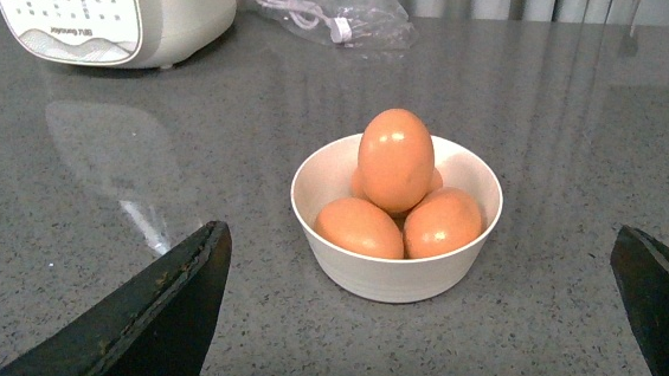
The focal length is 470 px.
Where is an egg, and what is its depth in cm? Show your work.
Location: (444, 222)
Edge pixels: (404, 240), (476, 204)
Size in pixels = √((476 − 404)² + (240 − 204)²) = 80 px
Actual size ≈ 4.6 cm
Distance from the camera = focal length × actual size ÷ size in pixels = 470 × 4.6 ÷ 80 = 27.0 cm
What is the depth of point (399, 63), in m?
0.557
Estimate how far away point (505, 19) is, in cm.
71.9
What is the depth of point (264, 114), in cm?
44.0
